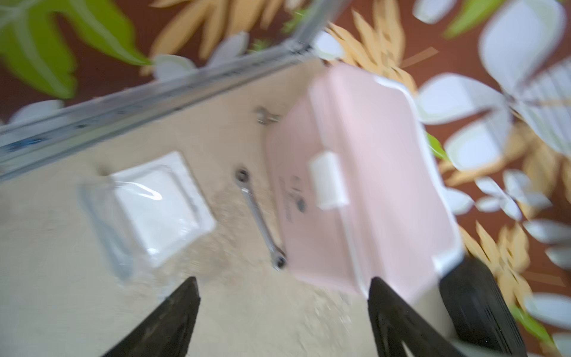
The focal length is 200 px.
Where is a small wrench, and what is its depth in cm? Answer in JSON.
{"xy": [242, 175], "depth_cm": 27.7}
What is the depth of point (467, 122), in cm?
37.4
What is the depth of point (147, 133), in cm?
23.0
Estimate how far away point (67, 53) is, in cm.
18.2
